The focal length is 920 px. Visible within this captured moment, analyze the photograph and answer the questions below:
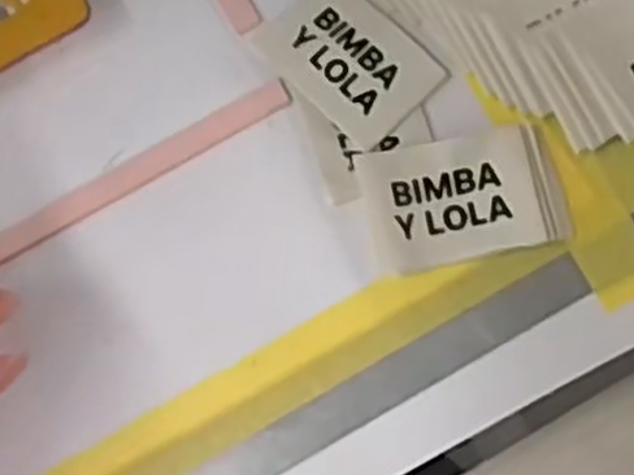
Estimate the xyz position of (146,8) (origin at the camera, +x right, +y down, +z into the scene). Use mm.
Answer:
(-62, -83, 333)

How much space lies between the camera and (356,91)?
322mm

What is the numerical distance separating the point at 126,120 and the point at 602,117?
16.5cm

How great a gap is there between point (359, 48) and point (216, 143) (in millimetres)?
61

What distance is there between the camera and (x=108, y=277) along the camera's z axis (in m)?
0.32

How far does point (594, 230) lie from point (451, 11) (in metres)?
0.09

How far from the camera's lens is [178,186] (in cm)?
32.5

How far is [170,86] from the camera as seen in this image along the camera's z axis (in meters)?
0.33

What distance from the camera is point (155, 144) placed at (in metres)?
0.33

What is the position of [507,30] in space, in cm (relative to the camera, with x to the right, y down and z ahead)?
(6.6, -7.2, 31.8)

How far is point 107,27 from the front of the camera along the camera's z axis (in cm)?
33.1

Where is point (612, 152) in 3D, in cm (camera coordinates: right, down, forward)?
(10.2, -2.9, 31.5)

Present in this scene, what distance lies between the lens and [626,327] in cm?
30.6

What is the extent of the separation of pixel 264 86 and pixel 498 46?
0.08 m

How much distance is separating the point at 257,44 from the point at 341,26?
0.03 meters

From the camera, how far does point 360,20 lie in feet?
1.07

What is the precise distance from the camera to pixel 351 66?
32.4 cm

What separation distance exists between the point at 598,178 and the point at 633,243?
2.5 cm
